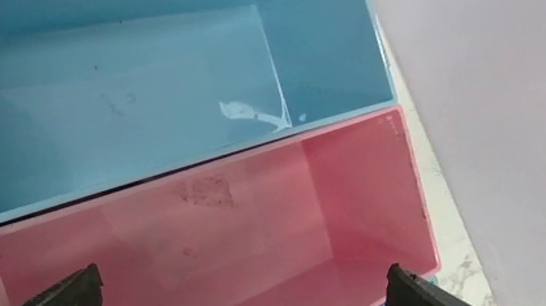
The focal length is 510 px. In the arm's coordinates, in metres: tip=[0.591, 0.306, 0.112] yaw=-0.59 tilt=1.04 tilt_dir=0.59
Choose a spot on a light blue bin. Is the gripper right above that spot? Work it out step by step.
Light blue bin: at (65, 68)
Going straight down, the gripper lands at: (137, 271)
Gap right in the picture ≈ -0.030 m
Gap up in the picture ≈ 0.083 m
Picture right, in the arm's axes = (cos(yaw), sin(yaw)) = (cos(-0.59), sin(-0.59)) = (0.831, -0.556)
Picture up, in the arm's axes = (-sin(yaw), cos(yaw)) = (0.556, 0.831)
Move = gap right × picture right + gap up × picture up = -0.030 × (0.831, -0.556) + 0.083 × (0.556, 0.831) = (0.021, 0.086) m
Target = tip + move = (0.591, 0.306) + (0.021, 0.086) = (0.612, 0.392) m
Distance to move = √(0.021² + 0.086²) = 0.089 m
Lined up (within 0.02 m)? 0.089 ≥ 0.02, so no
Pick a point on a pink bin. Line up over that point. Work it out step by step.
Pink bin: at (237, 258)
Going straight down, the gripper lands at: (137, 271)
Gap right in the picture ≈ 0.049 m
Gap up in the picture ≈ 0.004 m
Picture right, in the arm's axes = (cos(yaw), sin(yaw)) = (cos(-0.59), sin(-0.59)) = (0.831, -0.556)
Picture up, in the arm's axes = (-sin(yaw), cos(yaw)) = (0.556, 0.831)
Move = gap right × picture right + gap up × picture up = 0.049 × (0.831, -0.556) + 0.004 × (0.556, 0.831) = (0.043, -0.024) m
Target = tip + move = (0.591, 0.306) + (0.043, -0.024) = (0.634, 0.282) m
Distance to move = √(0.043² + (-0.024)²) = 0.049 m
Lined up already (within 0.02 m)? 0.049 ≥ 0.02, so no
